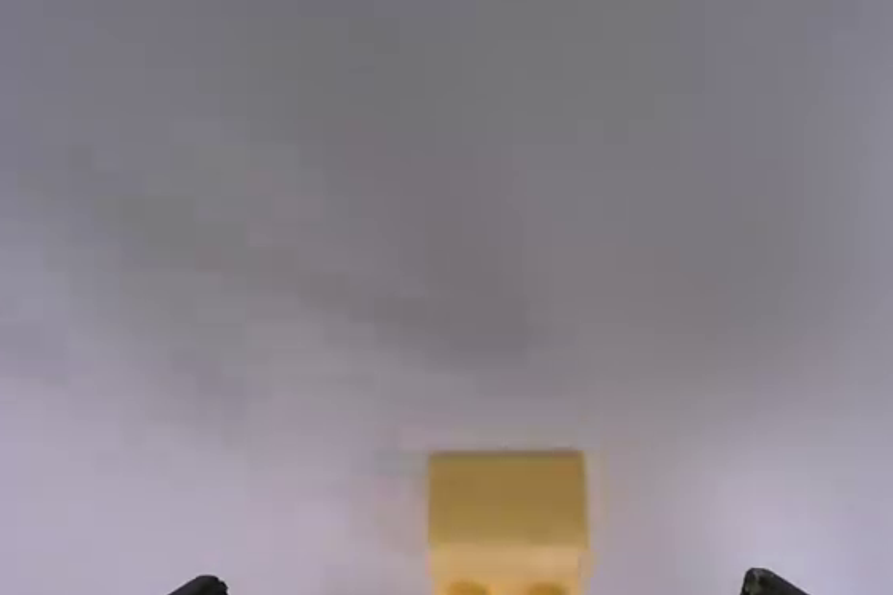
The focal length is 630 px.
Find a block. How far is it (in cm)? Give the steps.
Position in the image: (510, 521)
Opposite edges: (428, 553), (589, 550)
Size in pixels = sqrt((589 - 428)^2 + (553 - 550)^2) = 161 px
Real size: about 3.1 cm
Depth = focal length * real size / size in pixels = 630 * 3.1 / 161 = 12.1 cm
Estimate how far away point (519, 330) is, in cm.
10.2
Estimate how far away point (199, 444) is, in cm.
12.5
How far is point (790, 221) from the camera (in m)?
0.087
